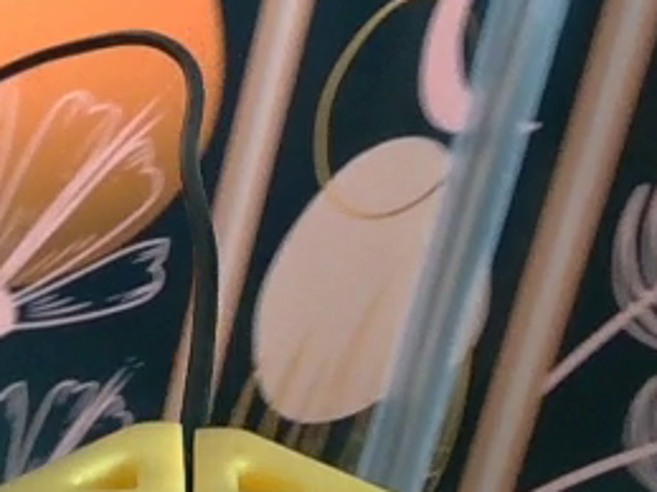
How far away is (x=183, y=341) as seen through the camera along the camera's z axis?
28.10 inches

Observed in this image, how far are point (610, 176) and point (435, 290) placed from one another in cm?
17.7

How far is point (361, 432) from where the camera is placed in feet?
3.05

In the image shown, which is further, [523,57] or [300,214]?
[523,57]

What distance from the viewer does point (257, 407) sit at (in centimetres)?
80.4

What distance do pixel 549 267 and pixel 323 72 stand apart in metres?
0.27

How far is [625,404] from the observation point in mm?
823

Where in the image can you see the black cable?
(194, 211)

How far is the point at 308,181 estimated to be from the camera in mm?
743

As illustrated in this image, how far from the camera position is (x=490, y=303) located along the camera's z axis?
0.89 metres

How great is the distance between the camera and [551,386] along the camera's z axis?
0.86 m

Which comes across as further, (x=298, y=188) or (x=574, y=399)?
(x=574, y=399)

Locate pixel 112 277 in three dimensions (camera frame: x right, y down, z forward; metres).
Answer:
(-0.139, 0.021, 0.642)

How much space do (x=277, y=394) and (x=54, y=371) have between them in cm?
22.7

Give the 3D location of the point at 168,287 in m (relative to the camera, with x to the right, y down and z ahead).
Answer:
(-0.109, 0.028, 0.682)

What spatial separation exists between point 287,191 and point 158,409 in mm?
180

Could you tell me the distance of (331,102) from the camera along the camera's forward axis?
2.390ft

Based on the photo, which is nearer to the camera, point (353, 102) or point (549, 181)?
point (353, 102)
